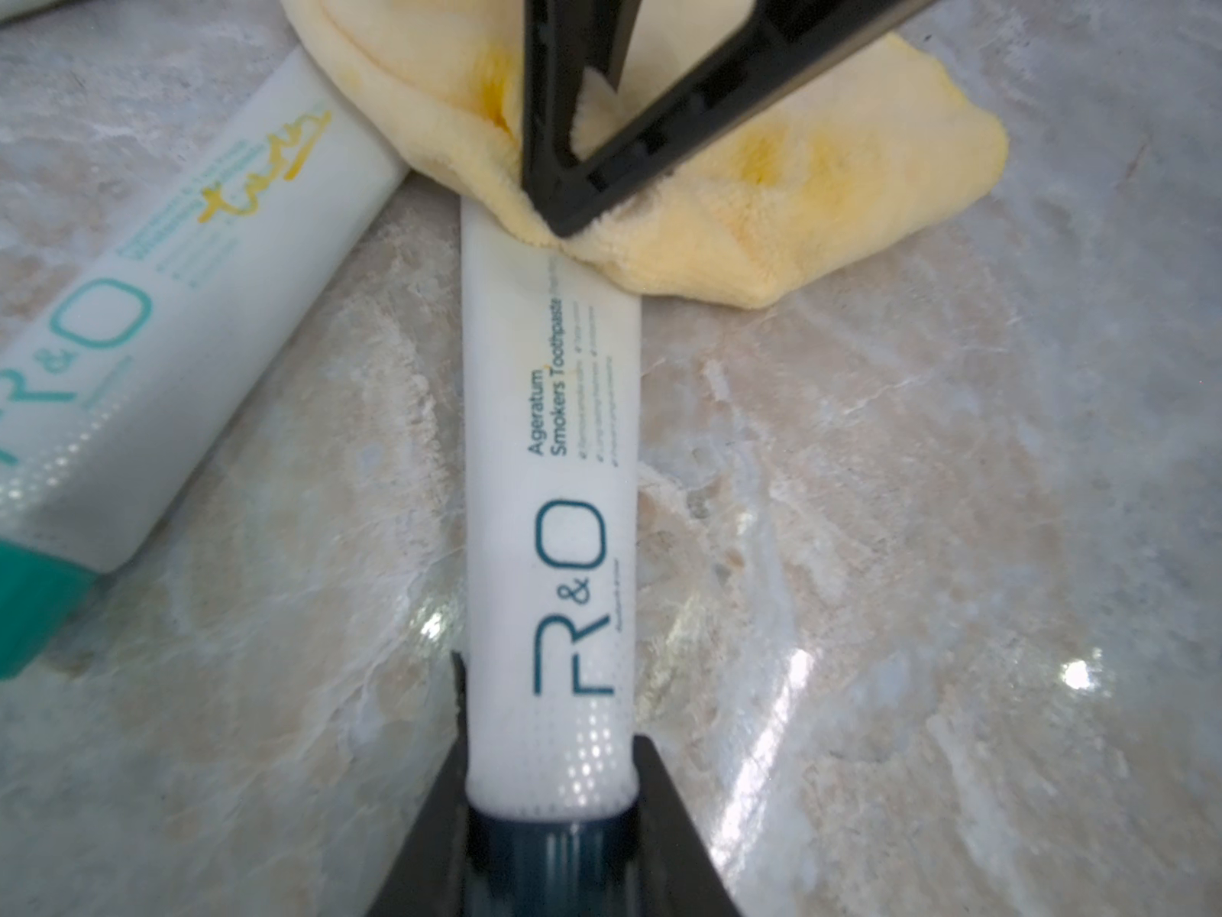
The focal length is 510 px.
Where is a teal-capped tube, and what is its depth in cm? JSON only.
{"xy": [108, 357], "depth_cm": 8.7}
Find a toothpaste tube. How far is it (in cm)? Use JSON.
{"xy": [547, 491], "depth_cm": 8.9}
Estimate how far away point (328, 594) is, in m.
0.10
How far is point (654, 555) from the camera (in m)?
0.11
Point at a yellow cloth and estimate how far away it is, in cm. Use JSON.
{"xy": [797, 199], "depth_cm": 12.4}
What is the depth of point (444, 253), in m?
0.13
